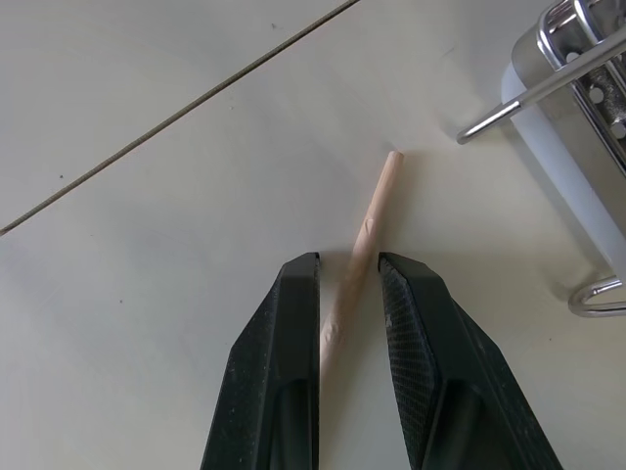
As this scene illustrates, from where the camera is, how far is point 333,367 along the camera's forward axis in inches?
3.92

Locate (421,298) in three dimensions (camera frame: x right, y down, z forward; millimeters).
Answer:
(20, 12, 73)

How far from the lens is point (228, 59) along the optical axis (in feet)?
0.35

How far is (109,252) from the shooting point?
10.2cm

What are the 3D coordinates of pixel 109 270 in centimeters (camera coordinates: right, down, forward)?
(-5.5, 1.0, 10.2)

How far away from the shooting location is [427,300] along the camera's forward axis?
2.85 inches

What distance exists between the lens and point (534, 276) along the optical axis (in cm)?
10.5

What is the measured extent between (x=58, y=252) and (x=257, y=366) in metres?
0.07

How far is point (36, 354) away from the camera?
100 millimetres

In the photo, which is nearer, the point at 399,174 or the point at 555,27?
the point at 555,27

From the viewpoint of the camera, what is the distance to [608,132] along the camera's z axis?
0.277 ft

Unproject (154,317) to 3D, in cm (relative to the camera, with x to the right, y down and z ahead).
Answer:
(-4.2, 2.2, 10.2)

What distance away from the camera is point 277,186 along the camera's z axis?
0.10m

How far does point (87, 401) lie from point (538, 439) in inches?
4.10

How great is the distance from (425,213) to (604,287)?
5.3 cm

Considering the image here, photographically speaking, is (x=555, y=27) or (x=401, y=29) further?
(x=401, y=29)

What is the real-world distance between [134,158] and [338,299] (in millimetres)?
67

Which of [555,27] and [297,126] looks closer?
[555,27]

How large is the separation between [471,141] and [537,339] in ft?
0.19

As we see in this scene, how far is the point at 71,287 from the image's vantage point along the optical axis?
0.10 meters

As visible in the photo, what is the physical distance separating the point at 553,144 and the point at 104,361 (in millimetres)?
130
